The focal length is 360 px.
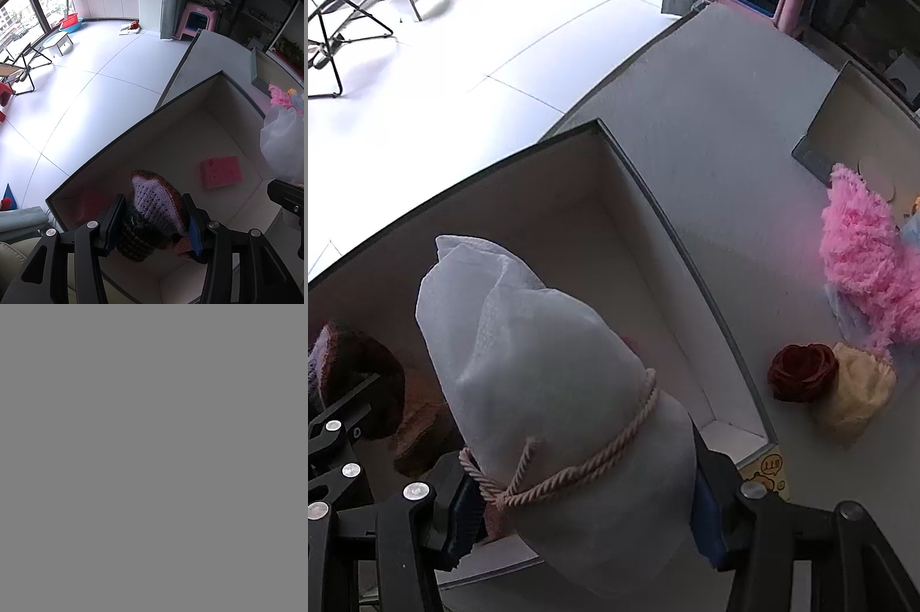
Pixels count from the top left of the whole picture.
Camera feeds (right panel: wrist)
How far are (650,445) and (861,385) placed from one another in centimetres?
21.8

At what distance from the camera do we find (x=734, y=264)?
27.5 cm

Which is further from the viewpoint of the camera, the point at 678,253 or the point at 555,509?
the point at 678,253

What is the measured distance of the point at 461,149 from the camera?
892 mm

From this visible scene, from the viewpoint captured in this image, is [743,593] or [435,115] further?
[435,115]

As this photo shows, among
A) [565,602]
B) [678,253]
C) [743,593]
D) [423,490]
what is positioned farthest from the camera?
[565,602]

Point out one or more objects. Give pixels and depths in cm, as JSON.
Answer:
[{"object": "table", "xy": [709, 126], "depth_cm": 30.1}]

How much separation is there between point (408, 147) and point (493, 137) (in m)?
0.285

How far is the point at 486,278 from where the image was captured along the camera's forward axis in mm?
83

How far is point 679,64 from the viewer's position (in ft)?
1.039

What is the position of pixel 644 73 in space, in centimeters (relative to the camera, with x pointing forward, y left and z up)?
(31.1, -3.6, 23.9)

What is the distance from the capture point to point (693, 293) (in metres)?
0.185

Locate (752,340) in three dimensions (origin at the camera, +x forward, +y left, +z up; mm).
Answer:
(264, -108, -25)

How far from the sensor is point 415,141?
90.0 centimetres

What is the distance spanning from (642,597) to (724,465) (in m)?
0.235

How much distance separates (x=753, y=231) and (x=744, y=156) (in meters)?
0.076

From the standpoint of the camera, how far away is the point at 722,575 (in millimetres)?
226

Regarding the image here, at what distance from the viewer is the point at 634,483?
0.246 ft
